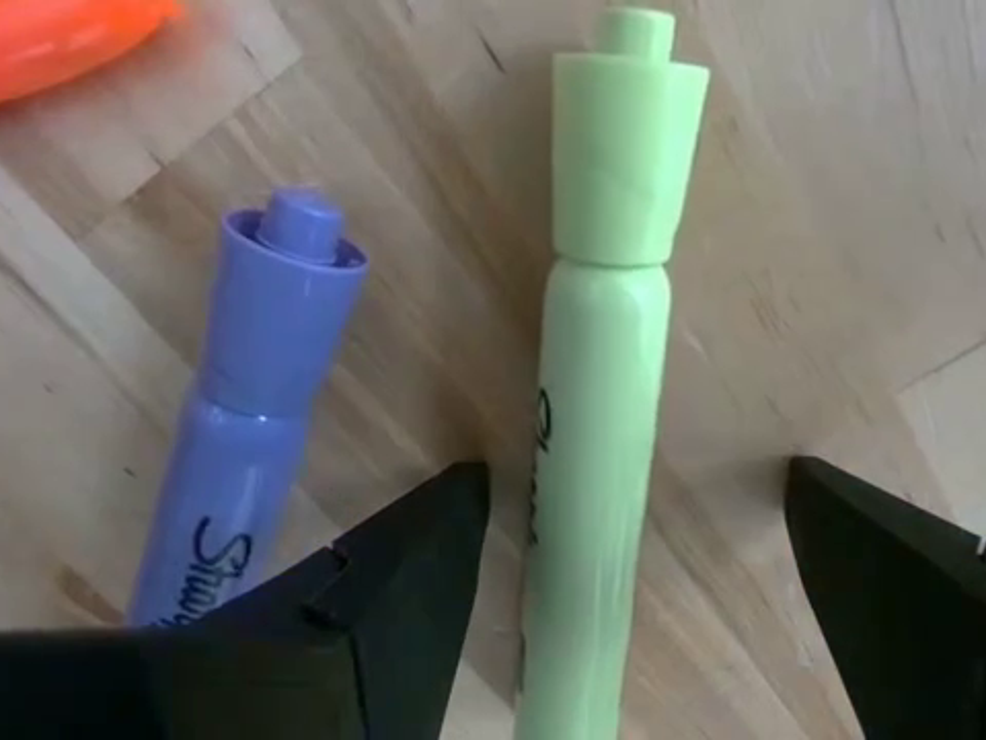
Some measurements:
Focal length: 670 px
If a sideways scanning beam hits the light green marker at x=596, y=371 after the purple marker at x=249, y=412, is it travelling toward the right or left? right
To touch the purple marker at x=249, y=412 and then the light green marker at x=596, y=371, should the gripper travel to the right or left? right
